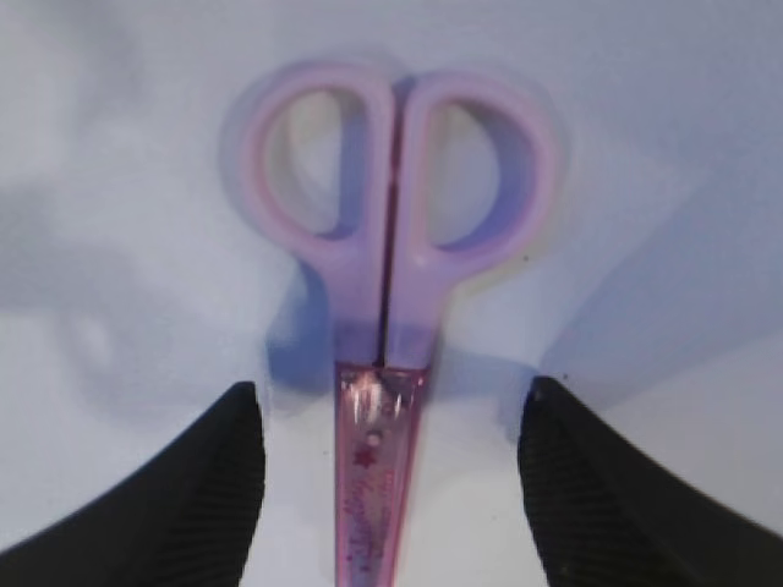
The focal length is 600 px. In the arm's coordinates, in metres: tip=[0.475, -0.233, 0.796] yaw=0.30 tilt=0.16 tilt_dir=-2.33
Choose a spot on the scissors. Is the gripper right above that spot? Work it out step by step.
Scissors: at (387, 278)
Spot straight below the gripper: (388, 397)
Offset right in the picture: about 0.000 m
Offset up in the picture: about 0.026 m
Picture right, in the arm's axes = (cos(yaw), sin(yaw)) = (cos(0.30), sin(0.30)) = (0.955, 0.296)
Picture up, in the arm's axes = (-sin(yaw), cos(yaw)) = (-0.296, 0.955)
Move = offset right * picture right + offset up * picture up = 0.000 * (0.955, 0.296) + 0.026 * (-0.296, 0.955) = (-0.008, 0.025) m
Goal = tip + move = (0.475, -0.233) + (-0.008, 0.025) = (0.467, -0.208) m
Length of the move = sqrt((-0.008)^2 + 0.025^2) = 0.026 m
Lined up (within 0.02 m)? 0.026 >= 0.02, so no
